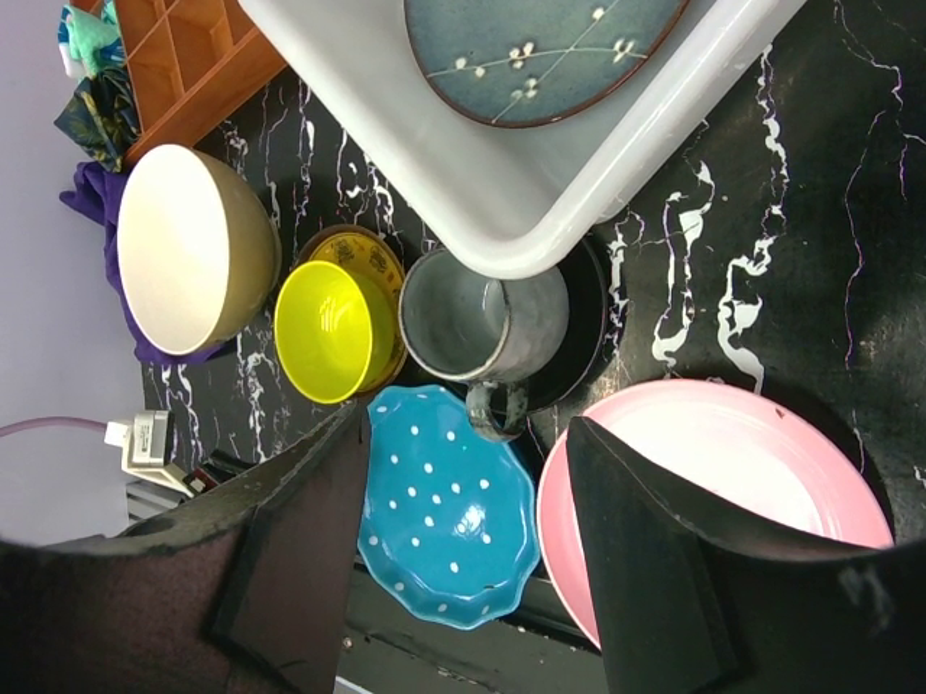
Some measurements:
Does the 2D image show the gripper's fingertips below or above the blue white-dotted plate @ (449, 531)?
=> Above
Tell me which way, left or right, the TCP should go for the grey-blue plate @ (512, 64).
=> Right
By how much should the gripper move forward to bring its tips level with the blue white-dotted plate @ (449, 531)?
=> Approx. 4.1 inches
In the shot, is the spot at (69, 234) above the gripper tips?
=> Yes
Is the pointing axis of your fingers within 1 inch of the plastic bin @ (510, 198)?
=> No
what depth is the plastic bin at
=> Approx. 12.8 inches
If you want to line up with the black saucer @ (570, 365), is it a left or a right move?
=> Right
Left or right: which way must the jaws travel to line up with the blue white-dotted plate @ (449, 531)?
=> Left
